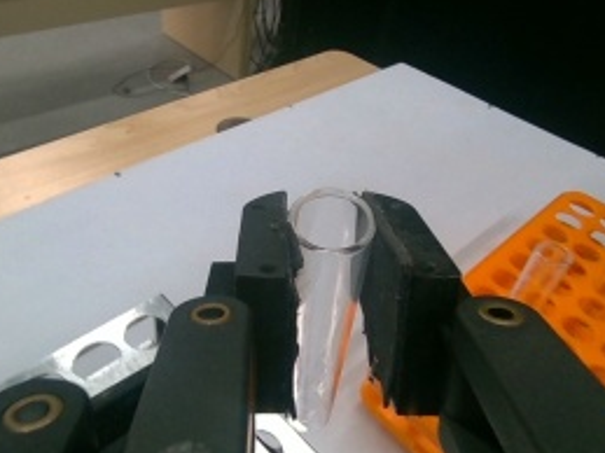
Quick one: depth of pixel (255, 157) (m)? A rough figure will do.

0.45

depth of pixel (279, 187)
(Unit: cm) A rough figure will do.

42

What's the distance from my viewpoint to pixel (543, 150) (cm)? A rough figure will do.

52

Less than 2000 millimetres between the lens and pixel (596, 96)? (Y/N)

Y

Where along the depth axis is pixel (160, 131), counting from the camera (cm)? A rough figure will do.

50

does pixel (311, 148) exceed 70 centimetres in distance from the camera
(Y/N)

N

